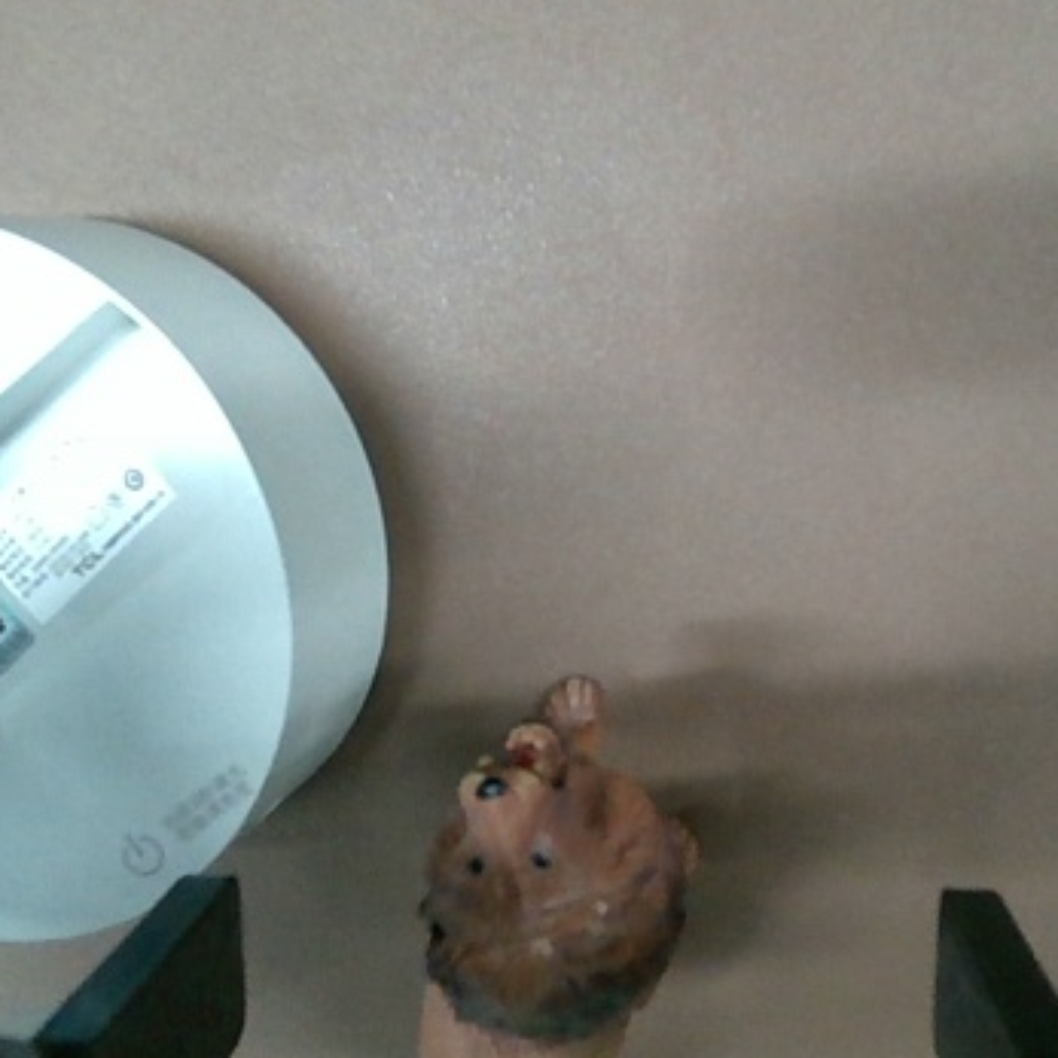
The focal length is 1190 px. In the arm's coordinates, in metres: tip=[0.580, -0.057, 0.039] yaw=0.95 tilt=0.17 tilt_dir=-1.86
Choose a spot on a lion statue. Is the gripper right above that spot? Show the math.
Lion statue: at (553, 919)
Spot straight below the gripper: (590, 956)
Error right in the image ≈ 0.002 m
Error up in the image ≈ 0.019 m
Image right, in the arm's axes = (cos(yaw), sin(yaw)) = (cos(0.95), sin(0.95)) = (0.582, 0.813)
Image up, in the arm's axes = (-sin(yaw), cos(yaw)) = (-0.813, 0.582)
Move = error right × image right + error up × image up = 0.002 × (0.582, 0.813) + 0.019 × (-0.813, 0.582) = (-0.014, 0.013) m
Goal = tip + move = (0.580, -0.057) + (-0.014, 0.013) = (0.566, -0.044) m
Length of the move = √((-0.014)² + 0.013²) = 0.019 m
Lined up (within 0.02 m)? 0.019 < 0.02, so yes
